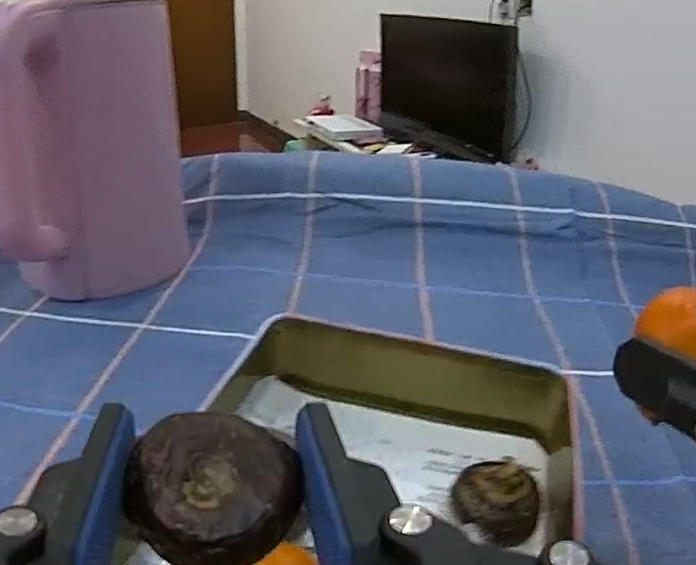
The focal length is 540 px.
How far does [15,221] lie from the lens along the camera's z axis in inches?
10.26

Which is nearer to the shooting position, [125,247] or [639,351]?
[639,351]

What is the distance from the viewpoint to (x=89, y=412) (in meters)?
0.24

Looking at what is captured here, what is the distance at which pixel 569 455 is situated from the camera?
7.72 inches

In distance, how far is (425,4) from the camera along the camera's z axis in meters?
2.02

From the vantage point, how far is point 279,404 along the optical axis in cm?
26.4

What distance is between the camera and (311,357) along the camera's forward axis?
273mm

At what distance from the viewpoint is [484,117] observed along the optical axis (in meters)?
1.67

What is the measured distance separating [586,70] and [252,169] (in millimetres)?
1362

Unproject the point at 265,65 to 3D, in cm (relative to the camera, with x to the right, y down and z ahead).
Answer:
(-55.7, -161.4, 376.5)

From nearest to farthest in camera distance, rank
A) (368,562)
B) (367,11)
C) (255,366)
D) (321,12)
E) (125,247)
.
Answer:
(368,562)
(255,366)
(125,247)
(367,11)
(321,12)

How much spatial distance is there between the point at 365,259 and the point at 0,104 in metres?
0.28

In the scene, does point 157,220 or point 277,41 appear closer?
point 157,220

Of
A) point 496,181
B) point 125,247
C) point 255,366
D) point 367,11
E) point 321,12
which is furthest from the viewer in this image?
point 321,12

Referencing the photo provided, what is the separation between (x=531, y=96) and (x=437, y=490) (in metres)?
1.69

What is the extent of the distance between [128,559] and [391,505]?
129 millimetres

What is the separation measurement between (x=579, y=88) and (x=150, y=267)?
1505 mm

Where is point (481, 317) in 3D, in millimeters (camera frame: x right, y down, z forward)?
(93, 23, 364)

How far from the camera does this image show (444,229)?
17.21 inches

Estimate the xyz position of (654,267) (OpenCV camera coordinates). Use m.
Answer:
(0.276, -0.012, 0.425)

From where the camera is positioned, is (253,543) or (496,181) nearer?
(253,543)

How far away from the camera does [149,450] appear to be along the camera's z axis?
9.8 cm

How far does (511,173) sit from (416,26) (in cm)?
162.5
